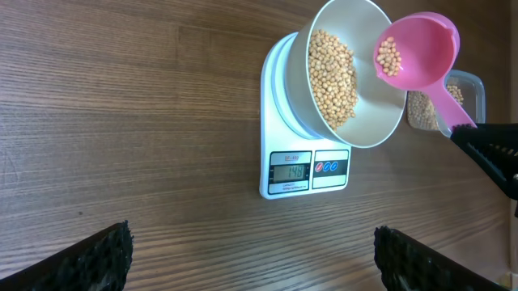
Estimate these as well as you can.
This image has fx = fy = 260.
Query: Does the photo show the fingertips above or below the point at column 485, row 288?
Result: Above
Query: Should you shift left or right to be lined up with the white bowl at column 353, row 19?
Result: Right
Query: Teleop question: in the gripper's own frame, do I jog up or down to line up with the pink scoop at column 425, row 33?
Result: Up
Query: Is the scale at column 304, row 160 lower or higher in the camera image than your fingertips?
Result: Higher
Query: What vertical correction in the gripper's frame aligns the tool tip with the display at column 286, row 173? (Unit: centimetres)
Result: Down 10.8 centimetres
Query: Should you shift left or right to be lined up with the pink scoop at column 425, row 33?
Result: Right
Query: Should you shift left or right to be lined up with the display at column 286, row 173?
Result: Right
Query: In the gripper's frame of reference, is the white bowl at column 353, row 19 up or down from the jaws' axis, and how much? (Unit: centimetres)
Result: Up 7.1 centimetres
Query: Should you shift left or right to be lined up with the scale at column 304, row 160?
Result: Right
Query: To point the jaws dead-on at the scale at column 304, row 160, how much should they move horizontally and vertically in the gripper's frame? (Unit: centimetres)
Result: Right 6.0 centimetres, down 9.9 centimetres
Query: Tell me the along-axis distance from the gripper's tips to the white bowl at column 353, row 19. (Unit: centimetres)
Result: Roughly 28.1 centimetres
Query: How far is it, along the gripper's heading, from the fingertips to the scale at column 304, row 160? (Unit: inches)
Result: Roughly 9.3 inches
